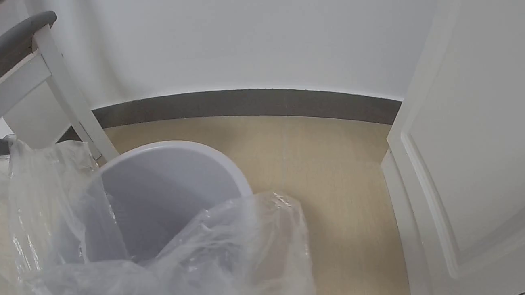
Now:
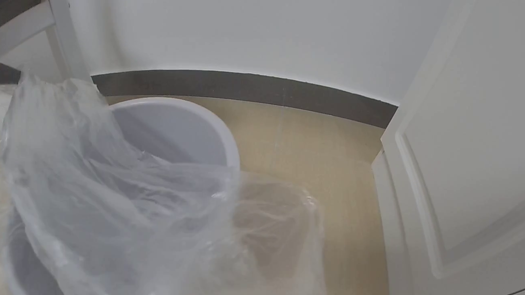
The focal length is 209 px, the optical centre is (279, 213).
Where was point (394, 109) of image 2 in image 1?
[399, 105]
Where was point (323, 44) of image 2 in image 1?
[317, 50]
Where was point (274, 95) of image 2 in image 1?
[276, 106]
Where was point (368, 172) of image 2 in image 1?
[378, 173]
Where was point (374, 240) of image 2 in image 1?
[391, 242]
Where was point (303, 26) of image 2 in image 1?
[295, 35]
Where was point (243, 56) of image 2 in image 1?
[240, 73]
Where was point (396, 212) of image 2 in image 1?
[410, 213]
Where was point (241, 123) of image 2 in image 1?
[247, 139]
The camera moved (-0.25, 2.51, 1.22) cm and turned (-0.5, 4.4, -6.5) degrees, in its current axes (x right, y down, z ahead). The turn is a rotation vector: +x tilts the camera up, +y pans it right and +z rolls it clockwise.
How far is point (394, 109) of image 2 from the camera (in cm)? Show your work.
Same point in image 1: (399, 105)
Lens distortion: too large to triangulate
Depth: about 56.9 cm
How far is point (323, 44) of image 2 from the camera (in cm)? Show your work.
Same point in image 1: (317, 50)
Lens distortion: too large to triangulate
Depth: about 45.0 cm
